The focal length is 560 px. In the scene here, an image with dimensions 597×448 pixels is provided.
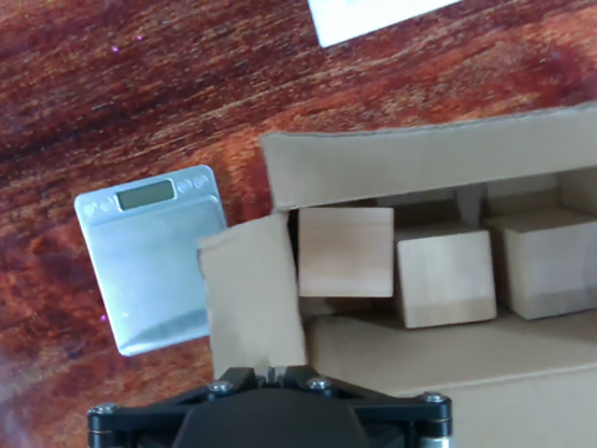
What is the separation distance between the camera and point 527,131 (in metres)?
0.253

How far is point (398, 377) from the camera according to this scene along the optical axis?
32.0 centimetres

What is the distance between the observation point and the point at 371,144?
0.243m

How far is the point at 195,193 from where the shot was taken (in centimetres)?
41.4

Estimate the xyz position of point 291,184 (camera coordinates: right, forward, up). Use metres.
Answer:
(-0.003, 0.260, 0.018)

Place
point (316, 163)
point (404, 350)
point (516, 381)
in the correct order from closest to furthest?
point (316, 163)
point (516, 381)
point (404, 350)

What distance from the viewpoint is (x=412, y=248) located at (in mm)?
373

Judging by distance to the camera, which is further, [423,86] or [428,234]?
[423,86]

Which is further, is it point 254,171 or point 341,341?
point 254,171

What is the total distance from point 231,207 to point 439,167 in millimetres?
206

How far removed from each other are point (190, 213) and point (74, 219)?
93 millimetres

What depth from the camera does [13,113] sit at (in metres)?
0.415

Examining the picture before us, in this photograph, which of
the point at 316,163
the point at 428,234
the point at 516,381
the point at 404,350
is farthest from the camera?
the point at 428,234

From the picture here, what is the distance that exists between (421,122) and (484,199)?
74 millimetres

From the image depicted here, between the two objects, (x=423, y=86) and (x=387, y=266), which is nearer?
(x=387, y=266)

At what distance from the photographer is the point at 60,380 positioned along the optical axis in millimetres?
439

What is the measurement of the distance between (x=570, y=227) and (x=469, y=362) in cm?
11.6

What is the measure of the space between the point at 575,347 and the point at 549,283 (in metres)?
0.055

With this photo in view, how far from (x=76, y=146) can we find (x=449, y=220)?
0.284 metres

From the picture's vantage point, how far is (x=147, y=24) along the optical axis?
41.0cm

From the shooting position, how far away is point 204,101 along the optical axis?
41.8cm

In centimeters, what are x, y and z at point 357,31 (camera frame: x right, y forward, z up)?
(4.3, 41.5, 14.0)

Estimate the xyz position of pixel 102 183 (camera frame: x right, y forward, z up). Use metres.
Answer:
(-0.149, 0.422, 0.031)
